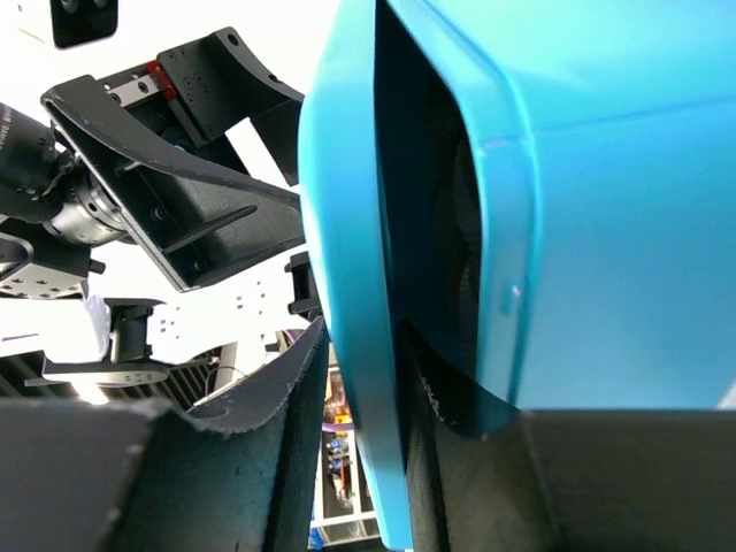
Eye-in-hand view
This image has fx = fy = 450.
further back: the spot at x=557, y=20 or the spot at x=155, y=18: The spot at x=155, y=18.
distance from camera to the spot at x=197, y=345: 50.0 cm.
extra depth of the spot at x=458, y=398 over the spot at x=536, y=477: 5.0 cm.
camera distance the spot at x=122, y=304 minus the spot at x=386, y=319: 42.5 cm.
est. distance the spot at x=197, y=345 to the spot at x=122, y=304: 11.2 cm.
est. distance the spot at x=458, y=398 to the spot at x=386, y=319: 2.6 cm.
